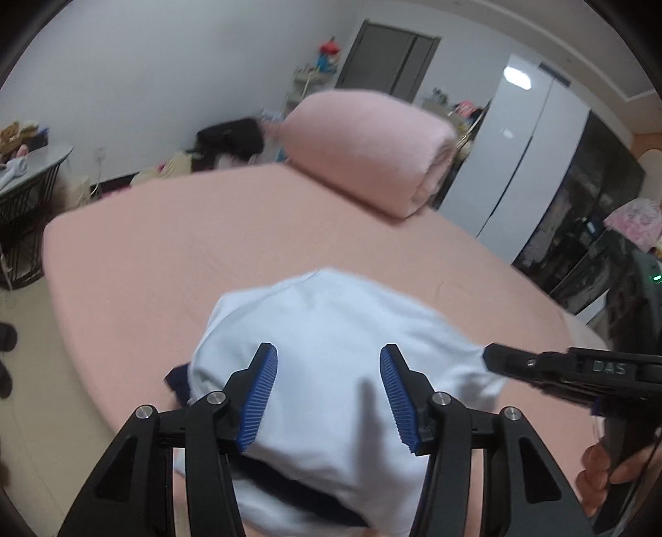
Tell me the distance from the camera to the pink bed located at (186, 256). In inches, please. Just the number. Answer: 14.6
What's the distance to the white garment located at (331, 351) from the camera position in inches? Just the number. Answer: 6.5
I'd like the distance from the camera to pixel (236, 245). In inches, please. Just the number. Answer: 17.2
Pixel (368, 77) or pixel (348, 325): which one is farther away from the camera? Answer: pixel (368, 77)
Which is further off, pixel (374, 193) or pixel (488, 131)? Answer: pixel (488, 131)
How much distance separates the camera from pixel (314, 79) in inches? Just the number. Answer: 77.2
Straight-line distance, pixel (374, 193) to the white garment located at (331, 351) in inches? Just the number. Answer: 30.2
